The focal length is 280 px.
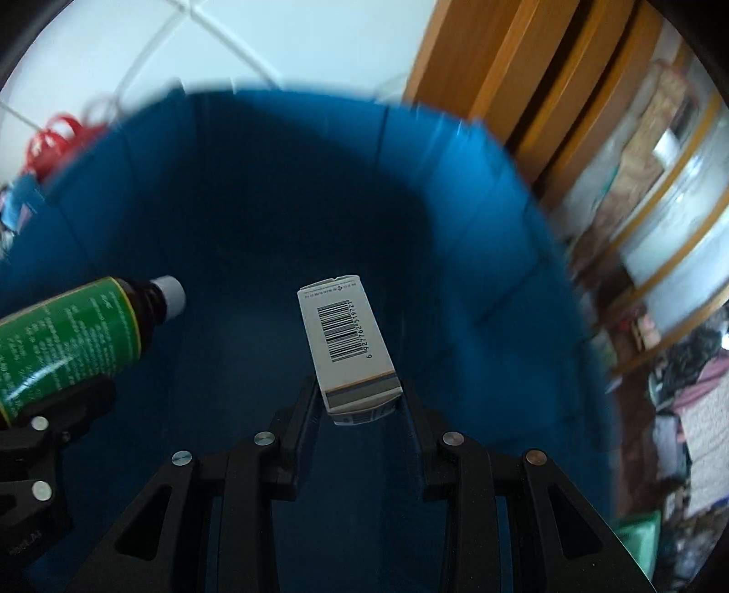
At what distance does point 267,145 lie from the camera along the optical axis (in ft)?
1.056

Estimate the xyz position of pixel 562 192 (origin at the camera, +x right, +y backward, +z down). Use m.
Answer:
(0.543, -0.550, -0.315)

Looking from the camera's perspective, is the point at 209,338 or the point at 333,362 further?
the point at 209,338

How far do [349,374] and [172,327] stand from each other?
1.231ft

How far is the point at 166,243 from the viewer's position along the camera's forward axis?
0.324 meters

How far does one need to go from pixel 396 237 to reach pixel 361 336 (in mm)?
347

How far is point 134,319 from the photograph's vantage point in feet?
0.319

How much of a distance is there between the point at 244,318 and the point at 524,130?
65.6 cm

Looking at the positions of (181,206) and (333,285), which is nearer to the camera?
(333,285)

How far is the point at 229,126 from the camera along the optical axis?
29.1cm

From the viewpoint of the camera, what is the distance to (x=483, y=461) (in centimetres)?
6.3

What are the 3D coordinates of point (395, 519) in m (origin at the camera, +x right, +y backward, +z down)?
(0.046, -0.274, 0.255)

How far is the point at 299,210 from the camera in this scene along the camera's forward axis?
1.356 feet

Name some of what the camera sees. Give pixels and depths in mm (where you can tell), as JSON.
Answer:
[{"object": "blue fabric bin", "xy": [283, 192], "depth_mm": 386}, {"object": "bottle", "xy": [73, 337]}, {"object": "white tiled wall", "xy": [227, 41]}, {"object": "small white box", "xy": [348, 346], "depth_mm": 112}]

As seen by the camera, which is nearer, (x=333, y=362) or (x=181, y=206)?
(x=333, y=362)

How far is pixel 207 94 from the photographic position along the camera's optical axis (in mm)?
248

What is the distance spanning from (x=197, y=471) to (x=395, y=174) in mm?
398

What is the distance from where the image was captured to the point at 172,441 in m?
0.292
